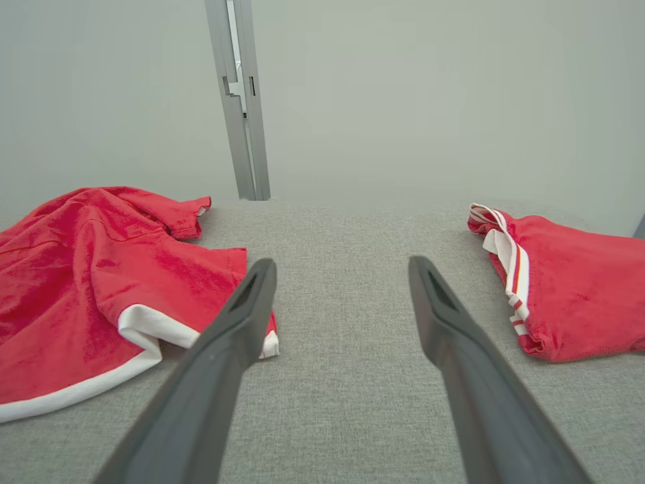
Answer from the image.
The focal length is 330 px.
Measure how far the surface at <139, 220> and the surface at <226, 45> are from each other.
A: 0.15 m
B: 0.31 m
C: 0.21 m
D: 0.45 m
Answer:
D
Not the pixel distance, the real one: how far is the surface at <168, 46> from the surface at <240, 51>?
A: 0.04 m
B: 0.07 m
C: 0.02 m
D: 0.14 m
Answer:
D
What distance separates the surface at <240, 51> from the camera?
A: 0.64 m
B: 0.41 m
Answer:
A
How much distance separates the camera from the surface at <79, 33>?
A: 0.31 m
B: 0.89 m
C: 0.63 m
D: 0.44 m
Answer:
C
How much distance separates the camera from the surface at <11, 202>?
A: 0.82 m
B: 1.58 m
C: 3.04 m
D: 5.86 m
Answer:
A
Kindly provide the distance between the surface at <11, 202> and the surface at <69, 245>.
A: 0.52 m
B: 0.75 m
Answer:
B
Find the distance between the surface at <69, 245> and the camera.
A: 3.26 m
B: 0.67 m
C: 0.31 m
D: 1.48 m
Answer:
C
